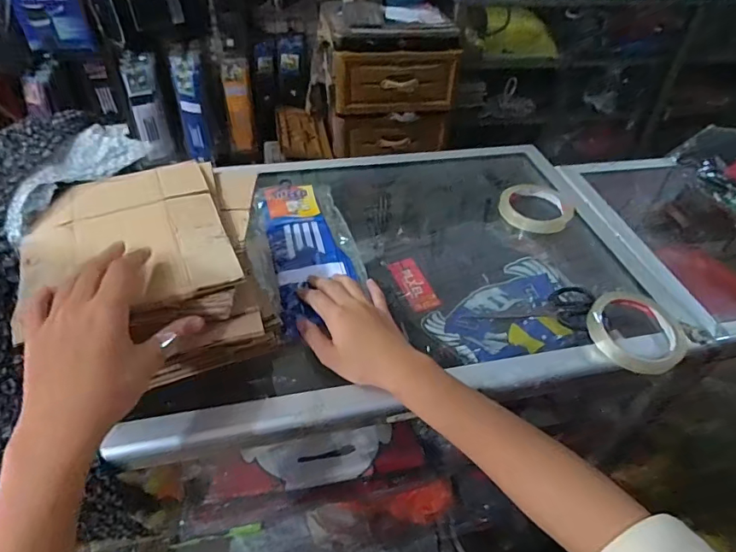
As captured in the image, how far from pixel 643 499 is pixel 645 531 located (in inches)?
39.45

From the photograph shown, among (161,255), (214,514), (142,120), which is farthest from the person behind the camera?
(142,120)

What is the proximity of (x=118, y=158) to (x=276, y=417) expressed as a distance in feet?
1.020

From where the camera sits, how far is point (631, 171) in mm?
781

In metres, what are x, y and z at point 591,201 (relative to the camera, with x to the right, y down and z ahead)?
(0.335, -0.111, 0.709)

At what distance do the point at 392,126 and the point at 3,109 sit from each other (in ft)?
4.323

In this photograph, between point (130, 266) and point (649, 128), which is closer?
point (130, 266)

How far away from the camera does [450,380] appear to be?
415 mm

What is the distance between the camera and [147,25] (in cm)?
164.9

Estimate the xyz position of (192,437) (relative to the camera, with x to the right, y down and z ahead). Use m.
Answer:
(-0.149, 0.138, 0.401)

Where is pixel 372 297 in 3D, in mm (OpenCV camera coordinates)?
(5, 24, 497)

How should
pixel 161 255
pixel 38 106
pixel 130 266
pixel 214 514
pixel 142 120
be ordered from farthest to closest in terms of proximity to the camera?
pixel 142 120, pixel 38 106, pixel 214 514, pixel 161 255, pixel 130 266

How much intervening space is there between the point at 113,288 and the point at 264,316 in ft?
0.521

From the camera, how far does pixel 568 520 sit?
0.355 m

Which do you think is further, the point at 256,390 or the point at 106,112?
the point at 106,112

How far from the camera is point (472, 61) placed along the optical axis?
5.856 ft

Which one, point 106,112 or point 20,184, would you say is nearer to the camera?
point 20,184

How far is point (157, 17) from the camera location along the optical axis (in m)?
1.659

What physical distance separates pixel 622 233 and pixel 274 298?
47.4 centimetres

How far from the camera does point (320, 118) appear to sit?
6.332 ft

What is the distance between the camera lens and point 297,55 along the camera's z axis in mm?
1875

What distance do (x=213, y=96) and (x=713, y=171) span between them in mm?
1733

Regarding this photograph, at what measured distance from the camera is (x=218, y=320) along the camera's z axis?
39.8cm
